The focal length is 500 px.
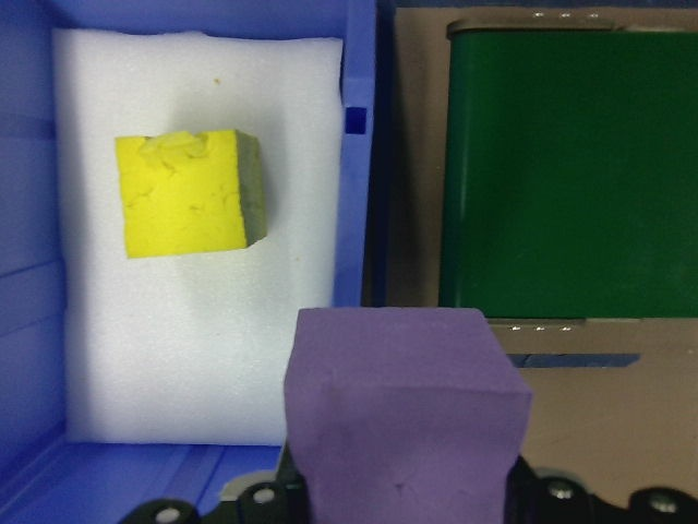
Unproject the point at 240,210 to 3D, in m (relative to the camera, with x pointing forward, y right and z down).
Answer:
(0.254, -0.057, -0.026)

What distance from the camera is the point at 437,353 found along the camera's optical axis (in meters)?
0.14

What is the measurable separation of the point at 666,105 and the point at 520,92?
7.7cm

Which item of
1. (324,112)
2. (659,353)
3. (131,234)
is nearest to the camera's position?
(131,234)

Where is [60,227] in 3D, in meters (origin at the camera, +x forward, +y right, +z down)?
(0.316, -0.184, -0.022)

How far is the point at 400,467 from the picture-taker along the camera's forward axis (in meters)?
0.13

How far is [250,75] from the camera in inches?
11.85

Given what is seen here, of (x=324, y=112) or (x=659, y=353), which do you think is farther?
(x=659, y=353)

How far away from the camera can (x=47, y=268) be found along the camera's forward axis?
304mm

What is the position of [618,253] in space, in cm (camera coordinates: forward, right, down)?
(27.6, 14.5, -0.5)

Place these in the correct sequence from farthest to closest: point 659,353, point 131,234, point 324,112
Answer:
point 659,353 > point 324,112 > point 131,234

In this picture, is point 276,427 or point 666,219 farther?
point 276,427

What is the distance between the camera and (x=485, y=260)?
278 mm

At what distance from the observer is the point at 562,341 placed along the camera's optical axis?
0.35m

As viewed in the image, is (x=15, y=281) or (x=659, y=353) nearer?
(x=15, y=281)

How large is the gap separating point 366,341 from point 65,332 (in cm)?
26.5

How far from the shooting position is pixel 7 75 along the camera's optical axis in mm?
266

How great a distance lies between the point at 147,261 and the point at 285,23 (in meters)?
0.17

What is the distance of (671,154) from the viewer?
10.60 inches

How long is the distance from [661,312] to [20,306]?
358 millimetres

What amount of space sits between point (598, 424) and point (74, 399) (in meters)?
0.36

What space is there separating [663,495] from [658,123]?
0.22m

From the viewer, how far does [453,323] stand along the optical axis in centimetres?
15.2
